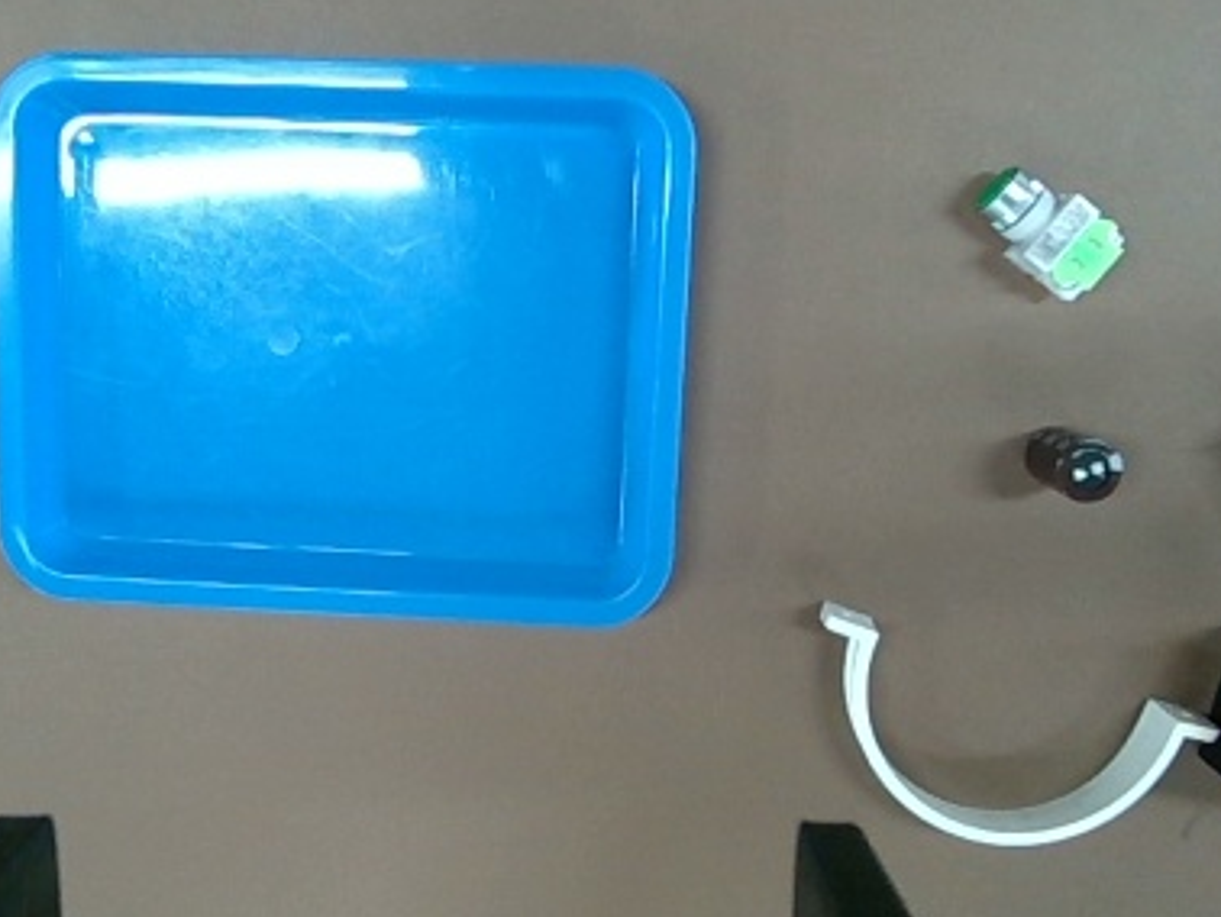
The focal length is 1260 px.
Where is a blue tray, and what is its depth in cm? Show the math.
Pixel: (340, 324)
Edge pixels: (330, 613), (345, 61)
Size in pixels = √((345 - 330)² + (613 - 61)²) = 552 px
Actual size ≈ 26.3 cm
Distance from the camera = focal length × actual size / size in pixels = 1260 × 26.3 / 552 = 60.0 cm
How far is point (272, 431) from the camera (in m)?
0.632
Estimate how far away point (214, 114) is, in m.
0.609
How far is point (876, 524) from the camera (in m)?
0.623
